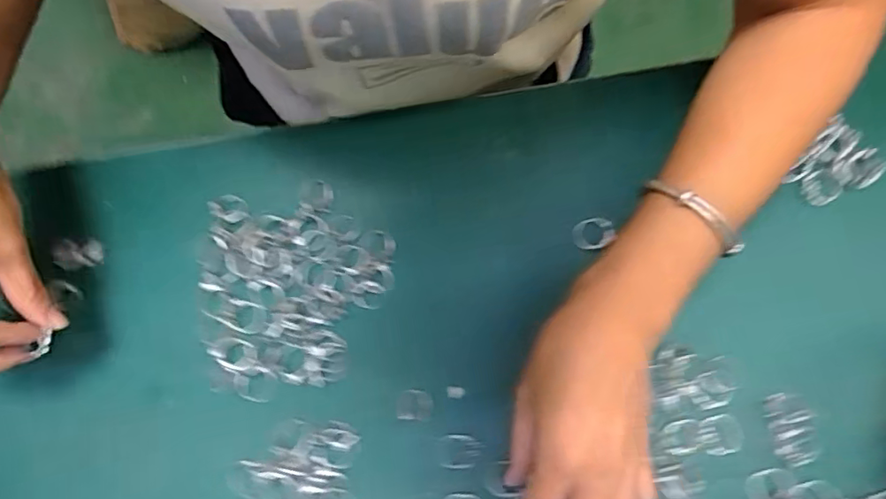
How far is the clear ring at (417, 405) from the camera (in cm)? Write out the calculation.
Endpoints: (396, 405), (433, 405)
True size ≈ 2.4 cm
Apparent size = 433 − 396 = 37 px
Focal length ≈ 540 px
Depth = focal length × true size / apparent size = 540 × 2.4 / 37 = 35.0 cm
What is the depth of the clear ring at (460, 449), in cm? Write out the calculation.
Endpoints: (437, 447), (482, 447)
True size ≈ 2.8 cm
Apparent size = 482 − 437 = 45 px
Depth = focal length × true size / apparent size = 540 × 2.8 / 45 = 33.6 cm
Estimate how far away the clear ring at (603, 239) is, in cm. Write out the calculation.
Endpoints: (572, 234), (616, 234)
True size ≈ 2.9 cm
Apparent size = 616 − 572 = 44 px
Depth = focal length × true size / apparent size = 540 × 2.9 / 44 = 35.6 cm
